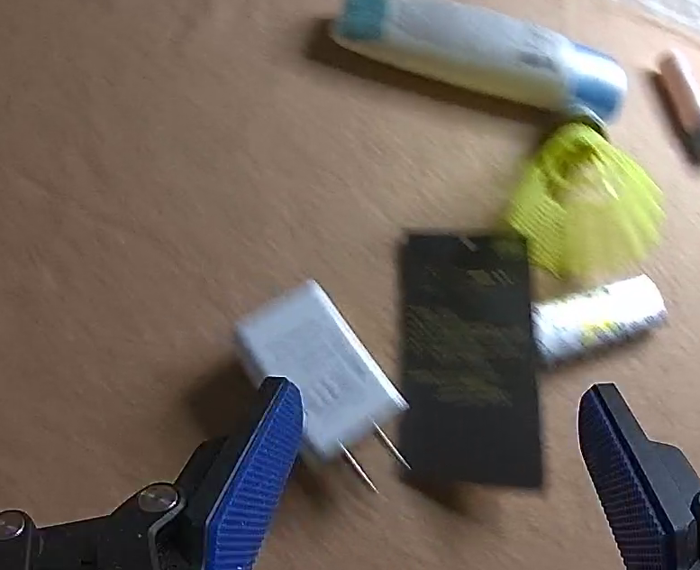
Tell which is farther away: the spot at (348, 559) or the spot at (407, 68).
spot at (407, 68)

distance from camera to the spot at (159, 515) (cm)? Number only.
7.6

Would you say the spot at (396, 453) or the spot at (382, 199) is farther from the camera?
spot at (382, 199)

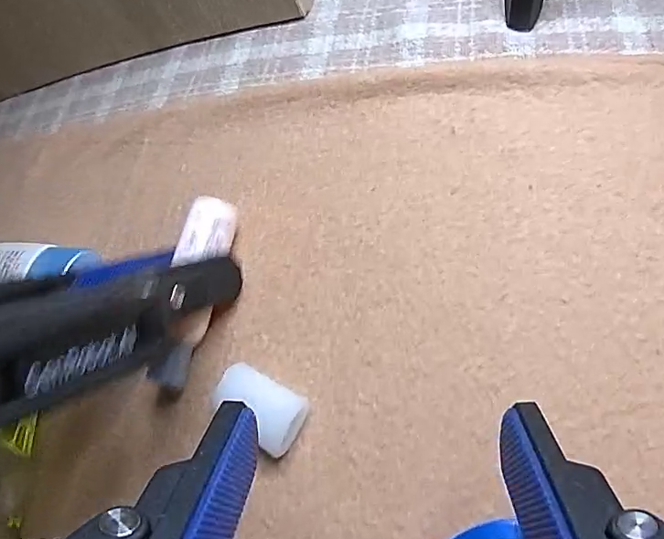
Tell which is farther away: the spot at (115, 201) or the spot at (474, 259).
spot at (115, 201)

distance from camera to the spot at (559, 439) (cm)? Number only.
14.3

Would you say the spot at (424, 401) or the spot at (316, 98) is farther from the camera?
spot at (316, 98)

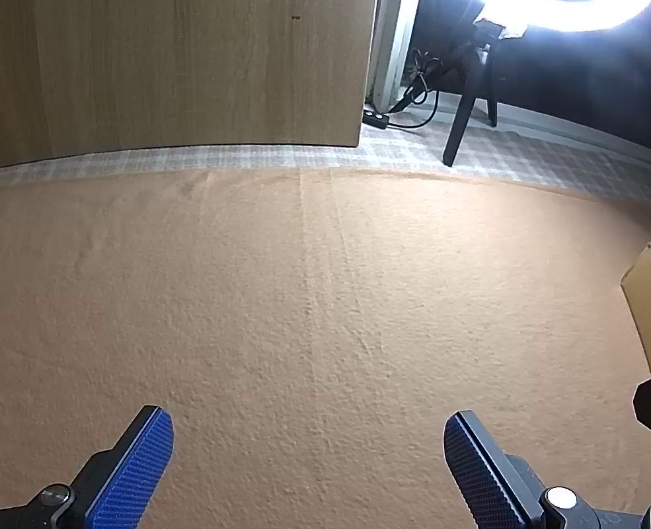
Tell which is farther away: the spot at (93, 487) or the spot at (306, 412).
spot at (306, 412)

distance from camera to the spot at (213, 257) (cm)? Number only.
31.2

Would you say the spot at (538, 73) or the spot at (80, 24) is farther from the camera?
spot at (538, 73)

